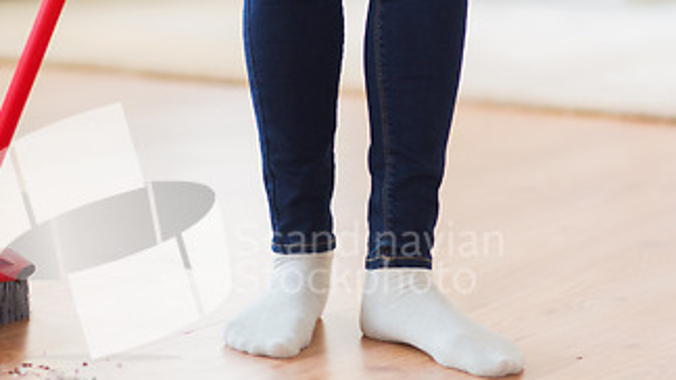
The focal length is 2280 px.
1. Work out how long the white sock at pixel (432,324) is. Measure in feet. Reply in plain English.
End to end, the white sock at pixel (432,324) spans about 0.7 ft.
